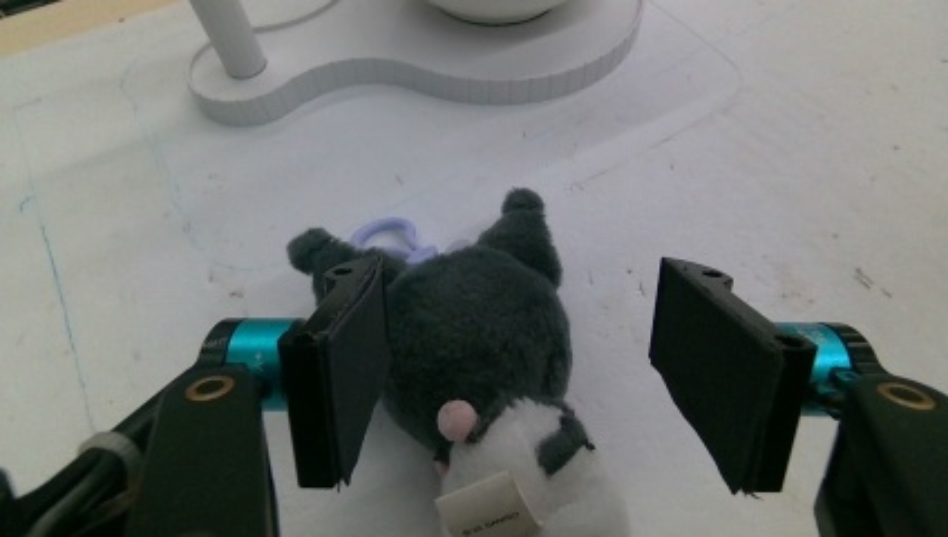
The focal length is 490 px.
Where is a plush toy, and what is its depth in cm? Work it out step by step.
Position in the image: (479, 325)
Edge pixels: (388, 411), (572, 362)
Apparent size = sqrt((572 - 388)**2 + (411 - 362)**2) = 190 px
Actual size ~ 5.3 cm
Depth = focal length * actual size / apparent size = 490 * 5.3 / 190 = 13.7 cm
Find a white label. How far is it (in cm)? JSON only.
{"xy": [486, 511], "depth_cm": 10.0}
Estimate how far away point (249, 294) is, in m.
0.193
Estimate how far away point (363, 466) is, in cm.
16.2
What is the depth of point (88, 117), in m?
0.242
